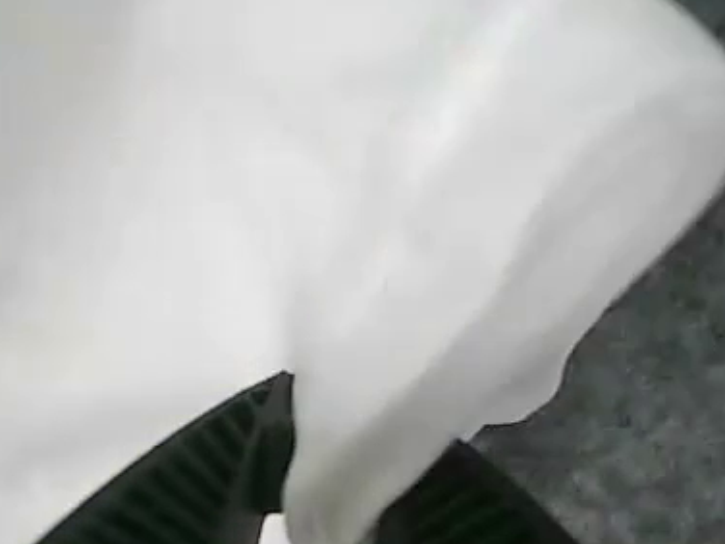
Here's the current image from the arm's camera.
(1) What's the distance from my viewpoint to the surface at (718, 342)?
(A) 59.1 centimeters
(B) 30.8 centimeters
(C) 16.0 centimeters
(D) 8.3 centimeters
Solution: C
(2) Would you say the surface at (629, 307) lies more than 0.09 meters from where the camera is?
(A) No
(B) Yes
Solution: B
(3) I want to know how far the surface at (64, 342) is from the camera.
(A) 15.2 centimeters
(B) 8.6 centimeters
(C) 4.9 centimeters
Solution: A
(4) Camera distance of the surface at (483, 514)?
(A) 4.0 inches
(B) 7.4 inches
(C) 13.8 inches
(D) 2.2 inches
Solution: A
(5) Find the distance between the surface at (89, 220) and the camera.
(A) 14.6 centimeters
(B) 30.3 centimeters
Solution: A
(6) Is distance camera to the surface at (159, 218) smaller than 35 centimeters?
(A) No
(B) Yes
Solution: B
